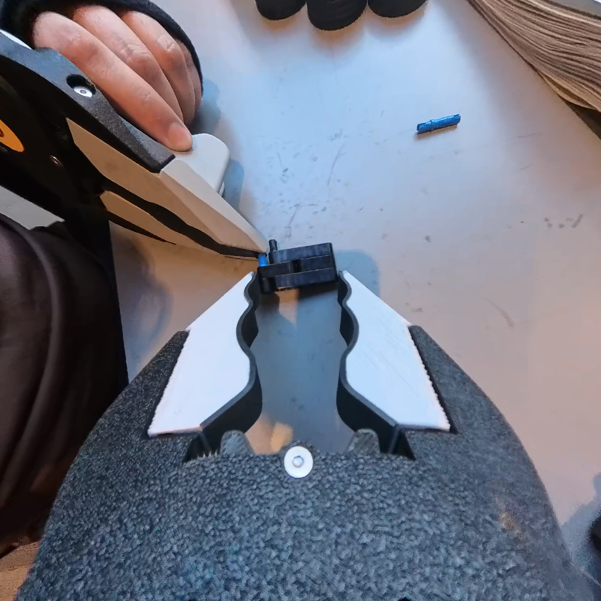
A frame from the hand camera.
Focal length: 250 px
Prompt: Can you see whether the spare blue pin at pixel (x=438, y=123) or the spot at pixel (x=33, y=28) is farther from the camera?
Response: The spare blue pin at pixel (x=438, y=123).

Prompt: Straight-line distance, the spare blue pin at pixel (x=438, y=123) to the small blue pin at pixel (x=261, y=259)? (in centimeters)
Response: 13.6 centimeters.

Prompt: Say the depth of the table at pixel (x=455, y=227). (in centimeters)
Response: 14.6 centimeters.

